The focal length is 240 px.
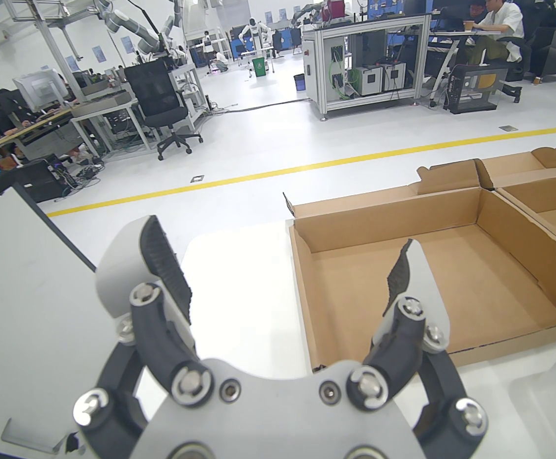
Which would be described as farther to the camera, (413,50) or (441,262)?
(413,50)

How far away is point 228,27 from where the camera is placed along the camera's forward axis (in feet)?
17.189

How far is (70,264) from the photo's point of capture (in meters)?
0.485

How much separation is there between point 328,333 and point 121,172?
3.370m

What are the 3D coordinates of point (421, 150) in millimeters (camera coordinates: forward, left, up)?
(1989, -1248, 685)

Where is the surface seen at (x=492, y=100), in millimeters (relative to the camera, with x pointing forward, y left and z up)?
(2459, -2432, 1458)

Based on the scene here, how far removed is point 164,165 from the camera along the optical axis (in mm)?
2748

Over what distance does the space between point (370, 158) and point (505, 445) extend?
2.095m

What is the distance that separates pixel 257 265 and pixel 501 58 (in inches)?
144.83

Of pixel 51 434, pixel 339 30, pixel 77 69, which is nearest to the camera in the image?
pixel 51 434

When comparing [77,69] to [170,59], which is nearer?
[170,59]

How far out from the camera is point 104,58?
369.6 cm

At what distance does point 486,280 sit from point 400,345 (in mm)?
343

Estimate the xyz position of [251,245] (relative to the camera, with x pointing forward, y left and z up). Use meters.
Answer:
(0.459, 0.052, -0.031)

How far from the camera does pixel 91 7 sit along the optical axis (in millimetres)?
2724

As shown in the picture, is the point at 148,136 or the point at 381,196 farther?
the point at 148,136

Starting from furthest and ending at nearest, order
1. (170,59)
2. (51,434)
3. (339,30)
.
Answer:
1. (170,59)
2. (339,30)
3. (51,434)

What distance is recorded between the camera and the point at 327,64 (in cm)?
260.7

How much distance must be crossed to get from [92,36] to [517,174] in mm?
5562

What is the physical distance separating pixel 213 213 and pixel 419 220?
162.8 cm

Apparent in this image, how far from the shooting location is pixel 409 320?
7.7 centimetres

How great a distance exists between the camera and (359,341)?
0.280 meters

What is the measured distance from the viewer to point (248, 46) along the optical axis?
550.8 centimetres
